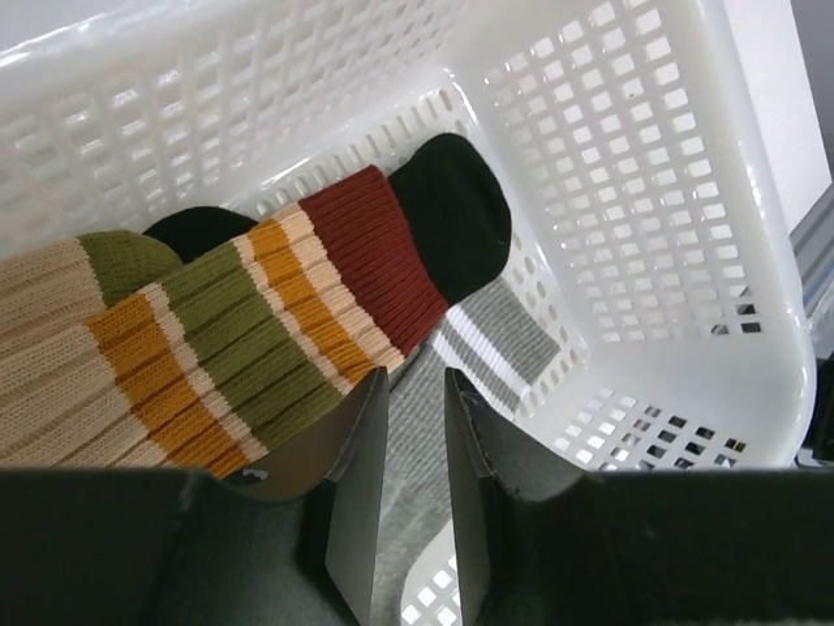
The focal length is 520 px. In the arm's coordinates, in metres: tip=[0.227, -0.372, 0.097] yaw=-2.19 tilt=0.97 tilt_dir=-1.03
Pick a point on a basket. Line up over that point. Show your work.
Basket: pixel (652, 196)
Where the gripper would land: (328, 370)
Error right in the picture ≈ 0.144 m
Error up in the picture ≈ 0.074 m
Picture right, in the arm's axes = (cos(yaw), sin(yaw)) = (cos(-2.19), sin(-2.19)) = (-0.580, -0.814)
Picture up, in the arm's axes = (-sin(yaw), cos(yaw)) = (0.814, -0.580)
Move = error right * picture right + error up * picture up = 0.144 * (-0.580, -0.814) + 0.074 * (0.814, -0.580) = (-0.023, -0.160) m
New position = tip + move = (0.227, -0.372) + (-0.023, -0.160) = (0.204, -0.532) m
Length of the move = sqrt((-0.023)^2 + (-0.160)^2) = 0.162 m
Already lined up (within 0.02 m)? 0.162 >= 0.02, so no
